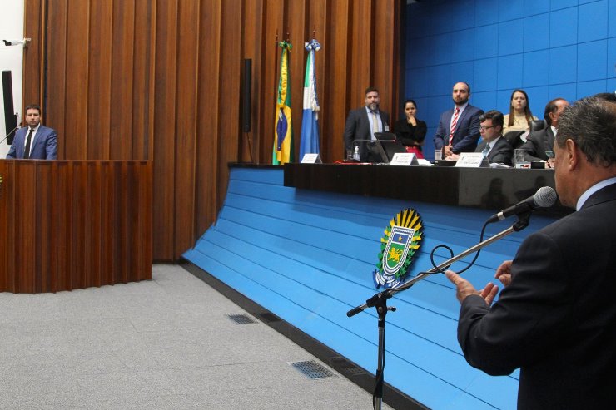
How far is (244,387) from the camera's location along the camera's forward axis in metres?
3.07

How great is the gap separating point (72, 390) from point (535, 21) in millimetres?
6349

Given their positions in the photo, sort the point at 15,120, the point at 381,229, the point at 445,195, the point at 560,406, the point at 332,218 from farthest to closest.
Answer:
the point at 15,120
the point at 332,218
the point at 381,229
the point at 445,195
the point at 560,406

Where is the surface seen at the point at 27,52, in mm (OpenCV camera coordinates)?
(-2719, -1479, 6566)

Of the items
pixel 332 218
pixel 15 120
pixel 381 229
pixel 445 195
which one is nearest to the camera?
pixel 445 195

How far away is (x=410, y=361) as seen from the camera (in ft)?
9.53

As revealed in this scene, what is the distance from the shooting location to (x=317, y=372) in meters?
3.30

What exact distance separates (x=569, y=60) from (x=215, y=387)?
5.56 metres

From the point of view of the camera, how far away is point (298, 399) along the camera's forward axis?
9.53ft

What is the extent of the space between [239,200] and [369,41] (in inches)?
88.1

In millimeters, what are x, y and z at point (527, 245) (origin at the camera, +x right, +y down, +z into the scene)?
(367, 68, 1131)

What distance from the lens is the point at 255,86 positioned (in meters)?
7.16

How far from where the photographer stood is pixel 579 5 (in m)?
6.89

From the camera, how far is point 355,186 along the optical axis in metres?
3.84

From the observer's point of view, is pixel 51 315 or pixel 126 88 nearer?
pixel 51 315

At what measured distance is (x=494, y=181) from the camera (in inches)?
105

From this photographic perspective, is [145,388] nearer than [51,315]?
Yes

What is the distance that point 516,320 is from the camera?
1118 millimetres

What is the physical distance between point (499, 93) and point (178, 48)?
12.1ft

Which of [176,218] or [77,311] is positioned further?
[176,218]

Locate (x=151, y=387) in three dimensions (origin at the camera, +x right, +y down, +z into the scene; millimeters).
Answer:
(-704, 817, 3033)

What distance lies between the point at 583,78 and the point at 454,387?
17.0 ft

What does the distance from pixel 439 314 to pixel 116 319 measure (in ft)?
7.66
